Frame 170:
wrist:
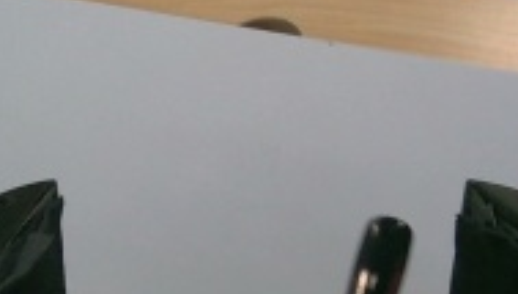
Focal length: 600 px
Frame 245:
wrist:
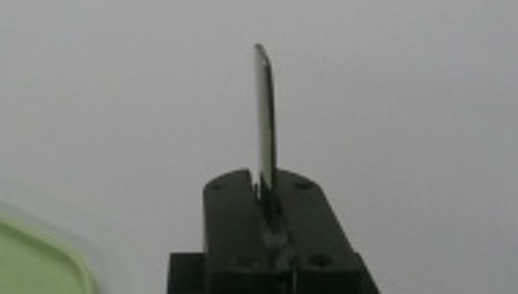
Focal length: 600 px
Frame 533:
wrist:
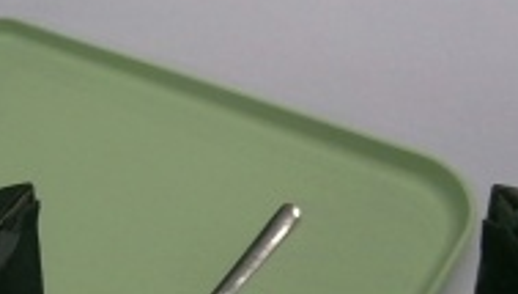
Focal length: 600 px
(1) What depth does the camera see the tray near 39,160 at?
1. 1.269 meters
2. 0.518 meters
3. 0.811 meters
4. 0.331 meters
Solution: 4
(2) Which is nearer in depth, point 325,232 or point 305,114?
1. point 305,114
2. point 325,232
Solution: 2
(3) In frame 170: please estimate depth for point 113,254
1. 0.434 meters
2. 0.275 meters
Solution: 2
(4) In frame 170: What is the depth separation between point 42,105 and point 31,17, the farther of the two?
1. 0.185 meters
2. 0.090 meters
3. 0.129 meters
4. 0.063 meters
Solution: 4
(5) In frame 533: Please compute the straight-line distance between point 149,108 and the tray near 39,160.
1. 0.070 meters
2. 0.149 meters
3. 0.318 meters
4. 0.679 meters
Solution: 1
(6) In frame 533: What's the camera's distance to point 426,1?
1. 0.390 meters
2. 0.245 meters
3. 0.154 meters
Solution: 1
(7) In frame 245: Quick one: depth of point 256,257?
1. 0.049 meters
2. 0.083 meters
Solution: 2
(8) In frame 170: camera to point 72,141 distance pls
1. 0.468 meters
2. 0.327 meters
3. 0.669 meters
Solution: 2
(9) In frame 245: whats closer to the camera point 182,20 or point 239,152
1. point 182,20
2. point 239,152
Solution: 2
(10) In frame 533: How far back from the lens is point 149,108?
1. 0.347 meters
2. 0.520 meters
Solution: 1
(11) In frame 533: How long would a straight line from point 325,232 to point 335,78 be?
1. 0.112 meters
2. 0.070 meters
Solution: 1
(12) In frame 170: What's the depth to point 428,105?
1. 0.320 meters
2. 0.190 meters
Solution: 1
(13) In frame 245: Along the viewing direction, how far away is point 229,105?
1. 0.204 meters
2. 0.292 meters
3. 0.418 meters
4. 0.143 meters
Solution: 2
